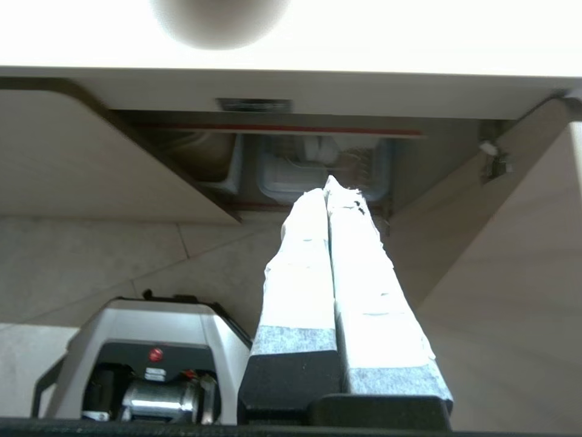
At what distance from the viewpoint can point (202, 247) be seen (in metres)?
1.211

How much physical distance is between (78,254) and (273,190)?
0.738m

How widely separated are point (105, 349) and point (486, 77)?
981 millimetres

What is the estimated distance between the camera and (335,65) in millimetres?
249

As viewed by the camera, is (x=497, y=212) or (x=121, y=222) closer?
(x=497, y=212)

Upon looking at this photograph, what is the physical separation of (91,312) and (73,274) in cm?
13.3

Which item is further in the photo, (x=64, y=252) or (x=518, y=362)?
(x=64, y=252)

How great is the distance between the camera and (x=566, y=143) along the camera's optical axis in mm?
282

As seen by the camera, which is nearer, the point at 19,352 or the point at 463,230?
the point at 463,230

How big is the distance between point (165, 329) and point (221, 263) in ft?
1.049

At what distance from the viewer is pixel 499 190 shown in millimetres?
393

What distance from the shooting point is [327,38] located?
0.252m

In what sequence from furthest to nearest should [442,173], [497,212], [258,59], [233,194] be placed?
[233,194] > [442,173] > [497,212] > [258,59]

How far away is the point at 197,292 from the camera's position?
120.9cm

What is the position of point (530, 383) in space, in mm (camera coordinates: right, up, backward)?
(226, -156, -362)

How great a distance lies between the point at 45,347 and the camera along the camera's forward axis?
123.1 centimetres

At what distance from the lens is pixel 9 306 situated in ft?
4.060

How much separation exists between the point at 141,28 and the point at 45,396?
109.8 cm

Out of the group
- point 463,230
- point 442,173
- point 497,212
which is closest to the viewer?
point 497,212

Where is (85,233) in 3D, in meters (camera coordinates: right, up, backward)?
(-0.645, -0.047, -1.223)

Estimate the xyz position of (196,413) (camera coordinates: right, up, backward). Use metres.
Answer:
(-0.230, -0.476, -0.947)

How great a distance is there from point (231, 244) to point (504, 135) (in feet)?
3.040

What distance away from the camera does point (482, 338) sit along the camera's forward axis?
45.9cm
